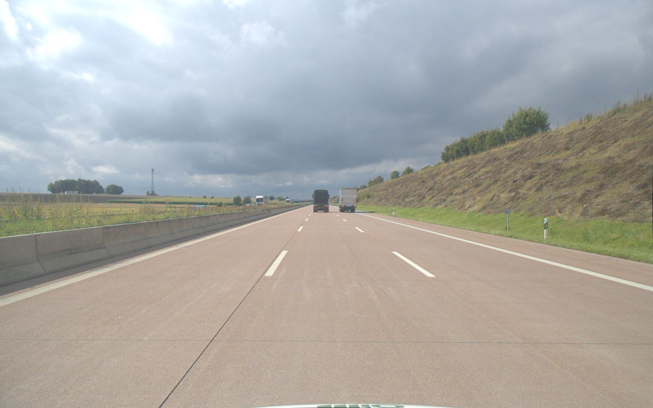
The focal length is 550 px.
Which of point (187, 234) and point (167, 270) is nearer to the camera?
point (167, 270)

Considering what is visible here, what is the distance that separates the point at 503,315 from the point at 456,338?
1.58m

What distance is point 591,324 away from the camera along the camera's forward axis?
710 cm

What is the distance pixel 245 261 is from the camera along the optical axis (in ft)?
46.8

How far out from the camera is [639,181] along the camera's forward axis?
2905 cm

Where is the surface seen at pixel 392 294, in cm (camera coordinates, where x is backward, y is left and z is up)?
(-943, -104, -153)

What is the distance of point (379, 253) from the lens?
55.1 feet

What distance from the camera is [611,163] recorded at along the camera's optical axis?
3427cm

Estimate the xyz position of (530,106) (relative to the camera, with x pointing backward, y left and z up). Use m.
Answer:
(-77.86, -28.11, 12.76)

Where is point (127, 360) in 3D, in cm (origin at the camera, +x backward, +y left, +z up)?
(-528, 196, -147)

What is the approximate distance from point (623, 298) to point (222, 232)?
20850 mm

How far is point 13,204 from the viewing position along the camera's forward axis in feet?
45.6

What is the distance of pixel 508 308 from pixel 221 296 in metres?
4.49

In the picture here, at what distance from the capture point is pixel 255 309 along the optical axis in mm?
7881

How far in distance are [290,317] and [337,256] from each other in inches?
336

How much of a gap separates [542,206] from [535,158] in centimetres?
1890

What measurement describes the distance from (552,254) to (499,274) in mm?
5961

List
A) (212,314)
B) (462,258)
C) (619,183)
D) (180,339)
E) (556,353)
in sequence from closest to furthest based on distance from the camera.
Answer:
(556,353), (180,339), (212,314), (462,258), (619,183)

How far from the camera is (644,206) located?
83.7 ft

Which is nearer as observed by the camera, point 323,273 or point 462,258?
point 323,273

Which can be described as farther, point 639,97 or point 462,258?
point 639,97

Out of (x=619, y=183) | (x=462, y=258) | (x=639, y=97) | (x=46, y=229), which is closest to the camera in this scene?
(x=46, y=229)

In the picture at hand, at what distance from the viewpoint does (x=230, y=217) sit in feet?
117
